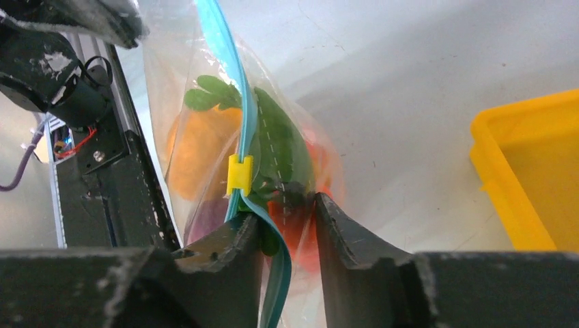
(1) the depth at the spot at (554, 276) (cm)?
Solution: About 3.3cm from the camera.
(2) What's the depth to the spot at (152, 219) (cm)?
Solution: The spot at (152, 219) sits about 35.9cm away.
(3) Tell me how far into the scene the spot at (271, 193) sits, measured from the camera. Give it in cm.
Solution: 12.9cm.
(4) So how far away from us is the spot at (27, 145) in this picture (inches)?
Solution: Roughly 17.6in.
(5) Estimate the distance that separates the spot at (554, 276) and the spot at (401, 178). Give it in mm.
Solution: Straight line: 309mm.
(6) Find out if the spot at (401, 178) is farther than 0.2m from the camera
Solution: yes
